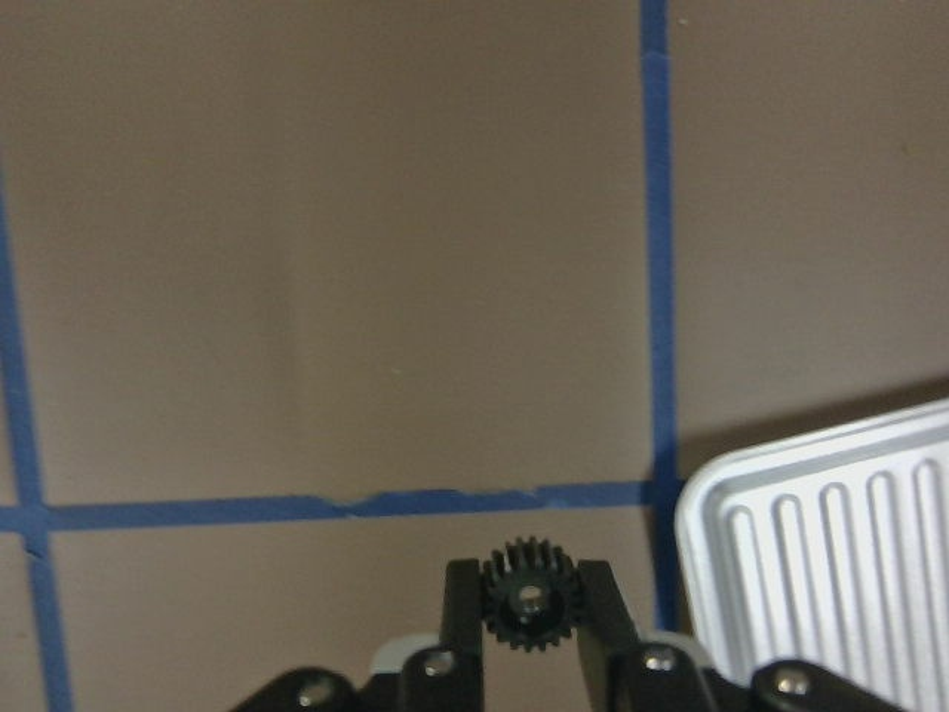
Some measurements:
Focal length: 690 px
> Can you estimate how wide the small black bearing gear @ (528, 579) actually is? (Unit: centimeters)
Roughly 1.9 centimeters
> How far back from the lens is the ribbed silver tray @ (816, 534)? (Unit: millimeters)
Roughly 282 millimeters
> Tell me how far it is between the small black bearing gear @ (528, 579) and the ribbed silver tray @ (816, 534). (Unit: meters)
Roughly 0.193 meters
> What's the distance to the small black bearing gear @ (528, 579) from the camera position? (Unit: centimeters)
Roughly 14.0 centimeters
